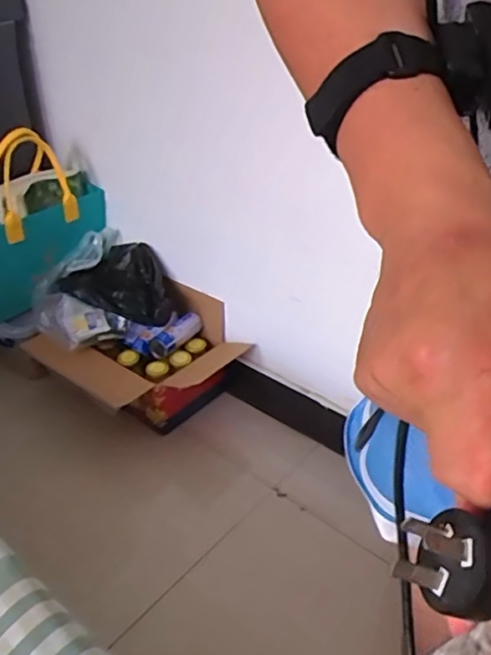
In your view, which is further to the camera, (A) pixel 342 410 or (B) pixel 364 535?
(A) pixel 342 410

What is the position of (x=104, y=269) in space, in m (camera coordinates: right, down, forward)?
(-0.351, -0.144, 1.480)

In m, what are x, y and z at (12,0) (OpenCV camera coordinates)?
(-0.568, -0.799, 1.437)

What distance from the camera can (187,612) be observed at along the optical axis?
1.027 m

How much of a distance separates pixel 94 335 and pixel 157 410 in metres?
0.242

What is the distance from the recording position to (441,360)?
20.8 cm

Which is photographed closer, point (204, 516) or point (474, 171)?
point (474, 171)

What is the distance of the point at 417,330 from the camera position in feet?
0.712

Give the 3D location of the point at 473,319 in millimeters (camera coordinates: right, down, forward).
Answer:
(80, -3, 209)

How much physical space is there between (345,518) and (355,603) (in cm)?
16.8

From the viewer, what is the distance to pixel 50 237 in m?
1.466

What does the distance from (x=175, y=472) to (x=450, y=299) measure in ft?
3.726

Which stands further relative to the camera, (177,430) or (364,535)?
(177,430)

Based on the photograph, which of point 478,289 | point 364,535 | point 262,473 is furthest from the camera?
point 262,473

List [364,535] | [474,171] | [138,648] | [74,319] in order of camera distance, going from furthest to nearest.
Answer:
[74,319], [364,535], [138,648], [474,171]

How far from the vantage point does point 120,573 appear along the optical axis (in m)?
1.086

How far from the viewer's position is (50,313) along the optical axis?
1.421 m

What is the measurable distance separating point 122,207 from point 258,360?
54.9cm

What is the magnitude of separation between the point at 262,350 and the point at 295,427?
7.30 inches

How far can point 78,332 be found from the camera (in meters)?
1.379

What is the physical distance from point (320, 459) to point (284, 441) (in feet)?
0.295

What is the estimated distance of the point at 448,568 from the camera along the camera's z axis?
0.212 m

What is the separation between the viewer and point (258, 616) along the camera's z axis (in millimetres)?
1030
